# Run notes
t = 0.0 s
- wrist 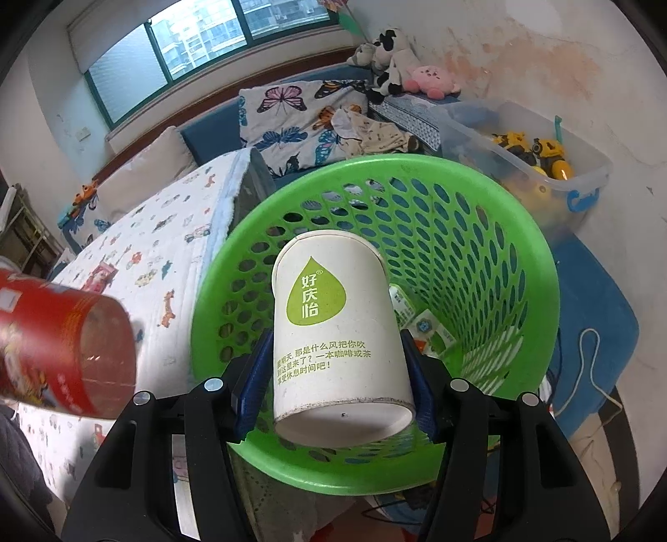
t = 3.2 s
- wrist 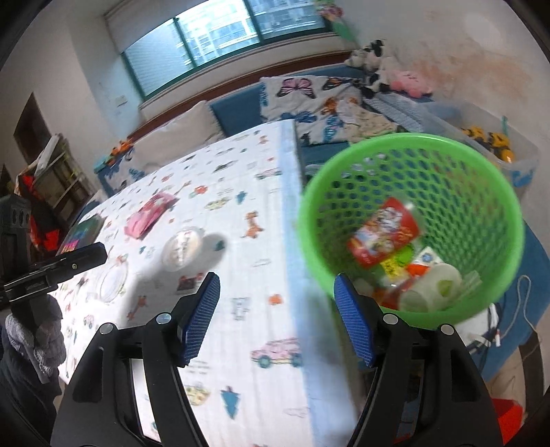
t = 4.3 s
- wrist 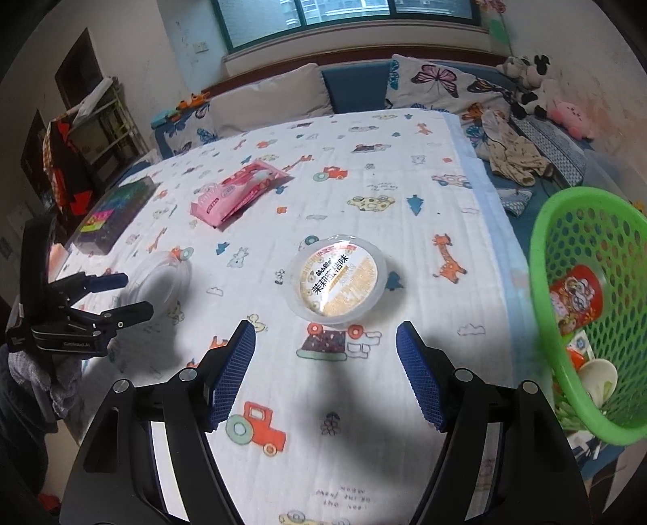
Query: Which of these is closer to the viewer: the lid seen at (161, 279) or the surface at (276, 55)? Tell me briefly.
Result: The lid seen at (161, 279) is nearer.
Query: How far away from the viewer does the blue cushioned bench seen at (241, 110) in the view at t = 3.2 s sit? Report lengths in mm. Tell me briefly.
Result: Approximately 1157 mm.
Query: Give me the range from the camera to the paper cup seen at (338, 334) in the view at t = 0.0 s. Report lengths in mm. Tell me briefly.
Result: About 83 mm.
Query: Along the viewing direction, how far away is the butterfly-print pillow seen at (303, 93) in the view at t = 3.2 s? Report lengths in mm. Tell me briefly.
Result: I'd estimate 1008 mm.
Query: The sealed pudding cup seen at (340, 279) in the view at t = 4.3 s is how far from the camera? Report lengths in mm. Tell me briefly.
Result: Roughly 171 mm.
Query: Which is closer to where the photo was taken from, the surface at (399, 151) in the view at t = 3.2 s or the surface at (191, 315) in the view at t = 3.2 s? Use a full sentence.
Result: The surface at (191, 315) in the view at t = 3.2 s is nearer.
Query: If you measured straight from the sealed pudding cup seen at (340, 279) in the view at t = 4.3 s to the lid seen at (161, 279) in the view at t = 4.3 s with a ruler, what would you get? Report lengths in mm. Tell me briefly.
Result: ~221 mm
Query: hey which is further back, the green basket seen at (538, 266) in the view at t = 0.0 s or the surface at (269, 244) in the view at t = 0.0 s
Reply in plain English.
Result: Farther: the surface at (269, 244) in the view at t = 0.0 s
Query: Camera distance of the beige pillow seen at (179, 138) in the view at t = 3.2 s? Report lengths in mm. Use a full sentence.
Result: The beige pillow seen at (179, 138) in the view at t = 3.2 s sits about 1111 mm away.
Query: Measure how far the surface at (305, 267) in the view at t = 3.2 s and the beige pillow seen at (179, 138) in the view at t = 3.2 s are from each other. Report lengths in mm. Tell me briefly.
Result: Looks like 1221 mm.
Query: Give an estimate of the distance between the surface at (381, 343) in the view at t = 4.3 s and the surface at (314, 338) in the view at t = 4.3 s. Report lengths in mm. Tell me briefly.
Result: approx 47 mm
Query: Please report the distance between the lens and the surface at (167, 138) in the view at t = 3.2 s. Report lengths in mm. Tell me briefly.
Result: Roughly 1107 mm.
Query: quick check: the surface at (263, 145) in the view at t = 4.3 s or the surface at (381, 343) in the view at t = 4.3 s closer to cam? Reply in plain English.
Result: The surface at (381, 343) in the view at t = 4.3 s, I think.
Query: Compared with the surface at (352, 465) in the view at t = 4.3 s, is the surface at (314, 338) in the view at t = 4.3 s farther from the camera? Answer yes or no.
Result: Yes
